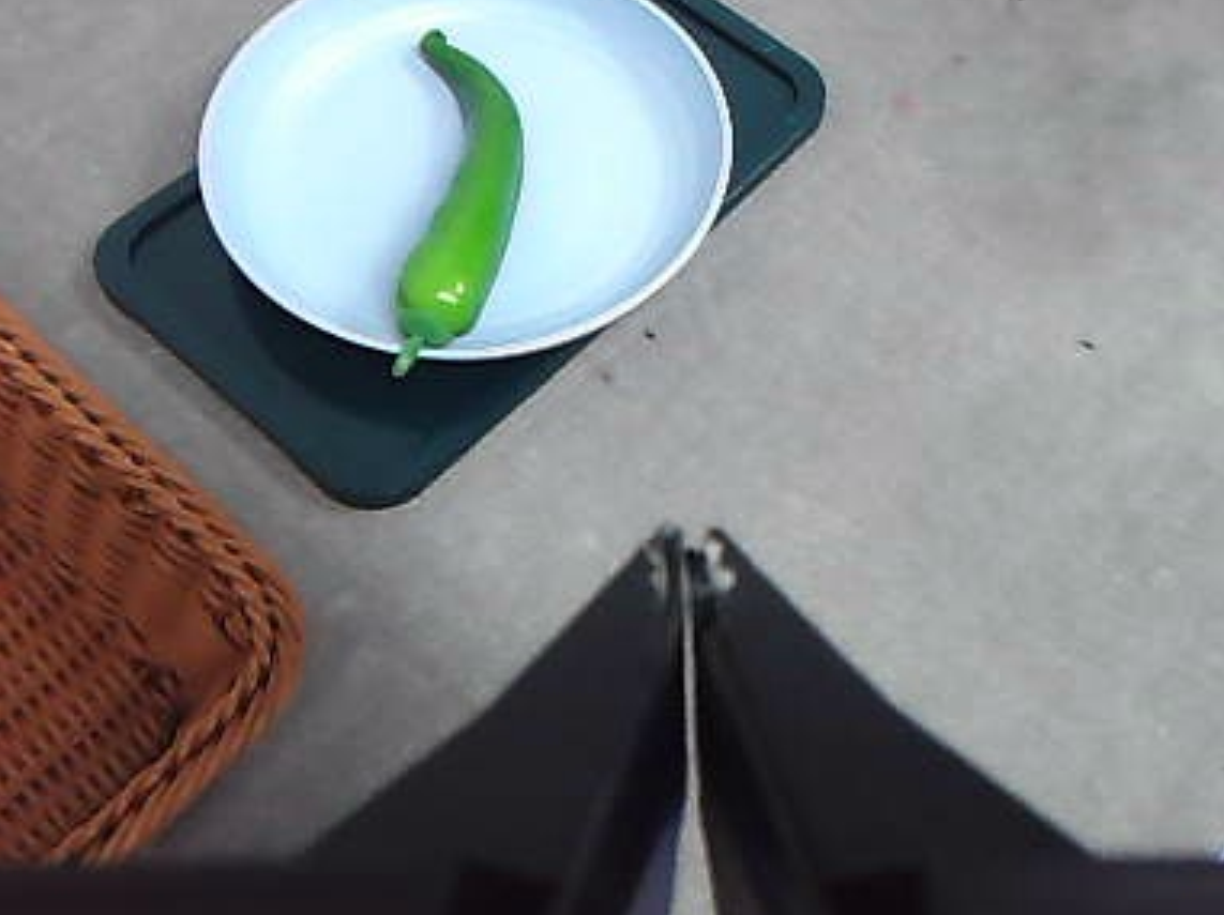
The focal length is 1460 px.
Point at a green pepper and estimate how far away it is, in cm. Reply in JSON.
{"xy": [448, 280], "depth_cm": 52.1}
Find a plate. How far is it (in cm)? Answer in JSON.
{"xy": [332, 136], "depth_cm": 59.1}
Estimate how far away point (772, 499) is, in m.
0.510
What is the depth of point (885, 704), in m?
0.097
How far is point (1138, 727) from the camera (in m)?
0.471
